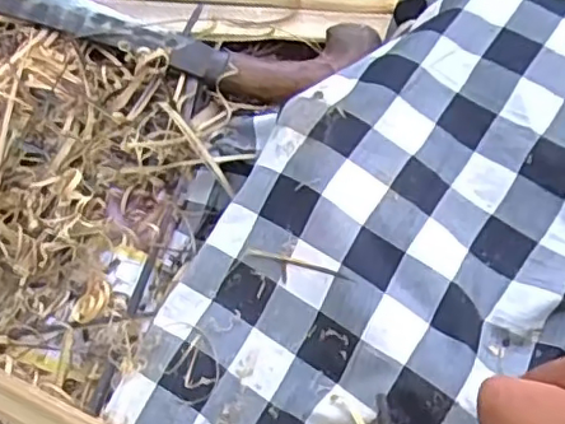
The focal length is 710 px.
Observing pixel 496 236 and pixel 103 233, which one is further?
pixel 103 233

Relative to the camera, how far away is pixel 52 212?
1.694 feet

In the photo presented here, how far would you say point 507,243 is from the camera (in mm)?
422

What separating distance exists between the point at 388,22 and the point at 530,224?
24.6 centimetres

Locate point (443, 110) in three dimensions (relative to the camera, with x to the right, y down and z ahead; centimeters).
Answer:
(10.2, -6.5, 45.4)

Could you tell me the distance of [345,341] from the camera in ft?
1.291

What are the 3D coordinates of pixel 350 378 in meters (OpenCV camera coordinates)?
(0.037, 0.091, 0.387)

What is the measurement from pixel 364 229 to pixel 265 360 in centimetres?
9.4

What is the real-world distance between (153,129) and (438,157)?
234 mm

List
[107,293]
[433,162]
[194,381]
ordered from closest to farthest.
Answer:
[194,381], [433,162], [107,293]

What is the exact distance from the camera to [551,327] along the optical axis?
39.4 cm

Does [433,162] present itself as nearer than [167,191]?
Yes

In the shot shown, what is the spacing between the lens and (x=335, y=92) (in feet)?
1.506

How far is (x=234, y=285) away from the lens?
16.57 inches

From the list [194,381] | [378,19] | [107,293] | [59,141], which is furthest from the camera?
[378,19]

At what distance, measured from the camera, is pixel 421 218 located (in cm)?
41.8

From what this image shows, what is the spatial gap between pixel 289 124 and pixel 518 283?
0.166 metres

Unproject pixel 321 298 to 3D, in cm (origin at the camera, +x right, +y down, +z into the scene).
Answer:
(2.2, 4.9, 40.5)

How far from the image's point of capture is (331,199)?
41.7cm

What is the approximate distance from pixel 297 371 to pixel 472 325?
3.92 inches

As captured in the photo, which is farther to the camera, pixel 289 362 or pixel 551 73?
pixel 551 73

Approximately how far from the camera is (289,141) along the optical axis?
0.438m

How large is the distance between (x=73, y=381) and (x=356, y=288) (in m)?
0.211
